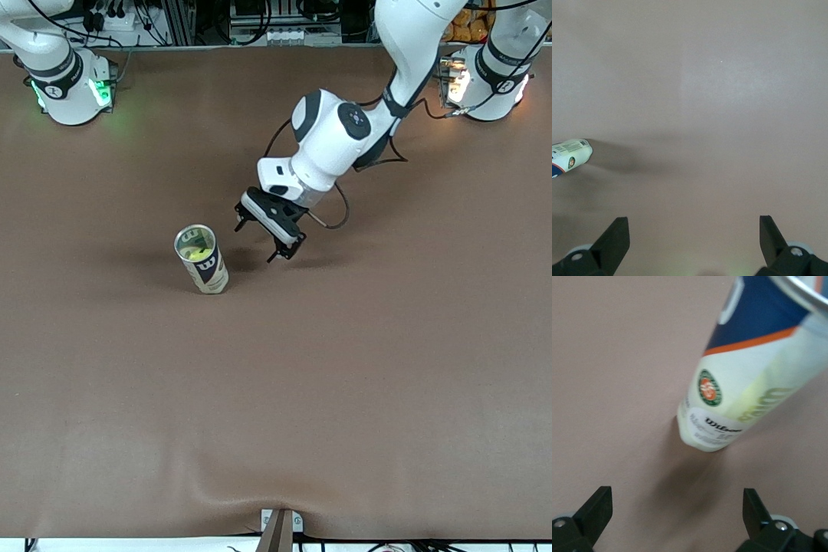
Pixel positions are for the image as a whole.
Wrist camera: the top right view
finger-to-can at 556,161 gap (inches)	16.7
